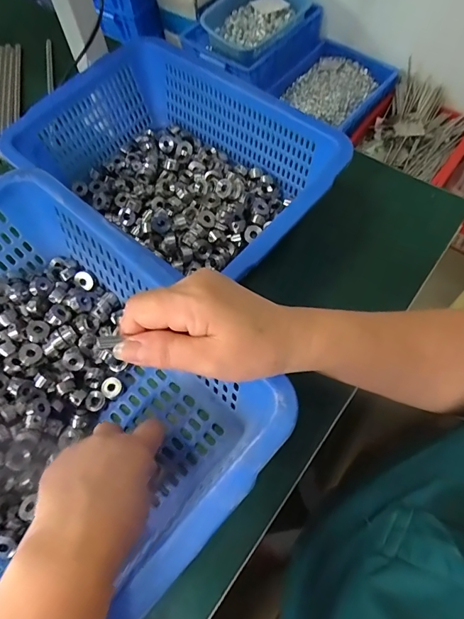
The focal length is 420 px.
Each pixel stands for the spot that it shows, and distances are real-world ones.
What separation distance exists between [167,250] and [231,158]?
0.169 meters

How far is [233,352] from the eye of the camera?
0.818ft

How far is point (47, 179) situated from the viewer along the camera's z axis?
1.293ft

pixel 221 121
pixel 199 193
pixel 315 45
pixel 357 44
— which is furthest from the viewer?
pixel 357 44

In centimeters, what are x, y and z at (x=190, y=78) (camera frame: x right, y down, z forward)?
(-4.9, -27.0, 49.7)

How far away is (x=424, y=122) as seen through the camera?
1.544 metres

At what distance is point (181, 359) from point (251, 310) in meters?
0.053

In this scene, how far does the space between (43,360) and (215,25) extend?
1547mm

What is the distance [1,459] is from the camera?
345mm

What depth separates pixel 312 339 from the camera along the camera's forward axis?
27.4cm

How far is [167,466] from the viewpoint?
0.373m

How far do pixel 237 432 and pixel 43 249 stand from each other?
0.286 meters

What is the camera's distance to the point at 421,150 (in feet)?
4.744

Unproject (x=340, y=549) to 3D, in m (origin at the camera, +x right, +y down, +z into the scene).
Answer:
(0.079, 0.175, 0.298)

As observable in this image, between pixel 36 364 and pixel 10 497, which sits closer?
pixel 10 497

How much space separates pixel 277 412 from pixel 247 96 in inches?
13.56

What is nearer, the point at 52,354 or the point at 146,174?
the point at 52,354

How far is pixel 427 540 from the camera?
0.198 metres

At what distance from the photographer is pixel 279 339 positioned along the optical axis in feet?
0.856

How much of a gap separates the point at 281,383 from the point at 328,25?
217.2cm

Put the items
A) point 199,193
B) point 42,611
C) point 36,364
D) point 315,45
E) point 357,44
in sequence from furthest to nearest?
point 357,44 → point 315,45 → point 199,193 → point 36,364 → point 42,611

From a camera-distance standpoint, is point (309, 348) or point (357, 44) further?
point (357, 44)

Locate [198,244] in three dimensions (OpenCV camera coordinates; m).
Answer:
(-0.034, -0.066, 0.424)
